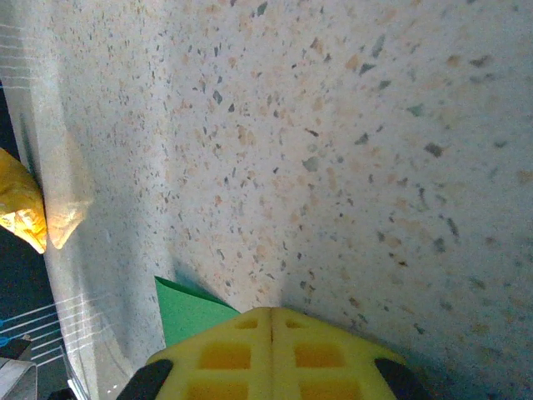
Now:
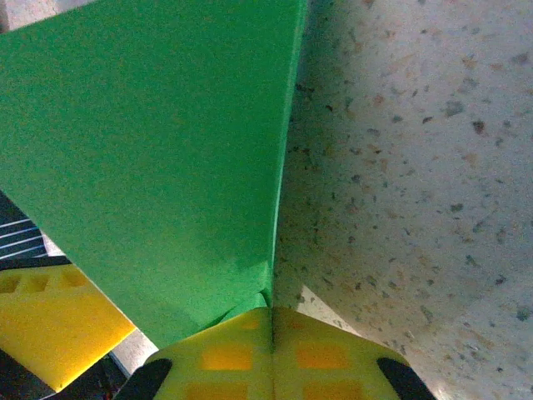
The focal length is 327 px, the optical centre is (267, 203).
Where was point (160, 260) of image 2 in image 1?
out of view
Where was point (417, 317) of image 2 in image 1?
out of view
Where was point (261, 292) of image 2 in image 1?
out of view
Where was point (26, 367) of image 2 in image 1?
out of view
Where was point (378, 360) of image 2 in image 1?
on the gripper
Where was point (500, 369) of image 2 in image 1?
out of view
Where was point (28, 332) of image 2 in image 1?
out of view
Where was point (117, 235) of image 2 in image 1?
out of view
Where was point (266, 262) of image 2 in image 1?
out of view
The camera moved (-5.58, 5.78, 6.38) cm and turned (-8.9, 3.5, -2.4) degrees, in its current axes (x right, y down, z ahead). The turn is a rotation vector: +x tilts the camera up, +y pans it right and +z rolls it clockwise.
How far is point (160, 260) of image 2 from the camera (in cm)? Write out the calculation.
In image 1: out of view, so can't triangulate
Depth by eye: about 8.9 cm
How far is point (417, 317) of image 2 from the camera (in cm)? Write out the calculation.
In image 1: out of view, so can't triangulate
Depth by eye: about 8.0 cm
